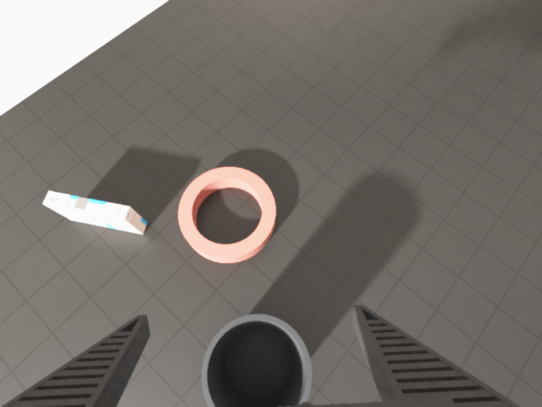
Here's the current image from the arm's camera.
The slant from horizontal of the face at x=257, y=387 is 0 deg.
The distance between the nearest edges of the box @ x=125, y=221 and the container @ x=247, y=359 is 14.6 cm.
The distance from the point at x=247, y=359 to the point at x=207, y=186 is 18.4 cm.
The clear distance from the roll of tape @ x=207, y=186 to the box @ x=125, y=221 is 4.0 cm.
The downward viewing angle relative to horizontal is 69 deg.
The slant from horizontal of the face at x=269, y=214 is 0 deg.
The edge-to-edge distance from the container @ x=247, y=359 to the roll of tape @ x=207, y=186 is 6.3 cm.
